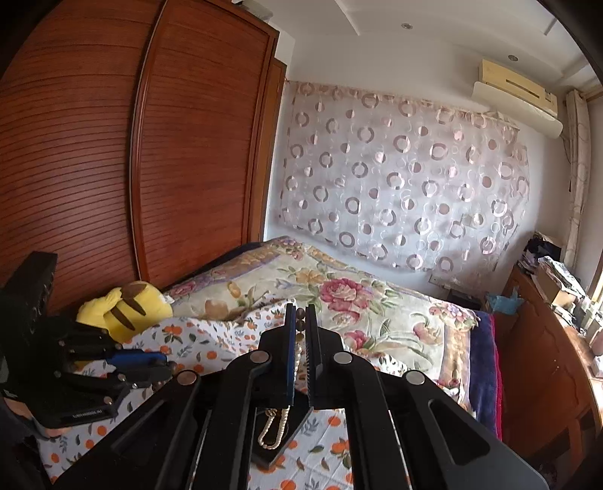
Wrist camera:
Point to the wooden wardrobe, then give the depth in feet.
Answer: (132, 151), 2.0 ft
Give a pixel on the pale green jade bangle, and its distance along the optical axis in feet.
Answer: not in frame
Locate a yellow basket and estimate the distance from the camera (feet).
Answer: not visible
